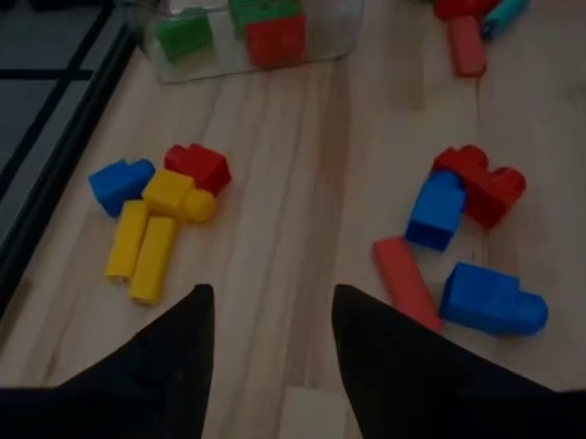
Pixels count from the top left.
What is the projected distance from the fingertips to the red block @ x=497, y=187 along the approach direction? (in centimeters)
about 20.1 centimeters
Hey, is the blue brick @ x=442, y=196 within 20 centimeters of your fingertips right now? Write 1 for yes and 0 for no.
0
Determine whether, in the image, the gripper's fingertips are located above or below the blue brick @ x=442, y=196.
below
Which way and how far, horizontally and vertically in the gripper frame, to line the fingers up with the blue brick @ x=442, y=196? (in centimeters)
right by 13.8 centimeters, down by 2.3 centimeters
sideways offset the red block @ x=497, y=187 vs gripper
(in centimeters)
right by 17.7 centimeters
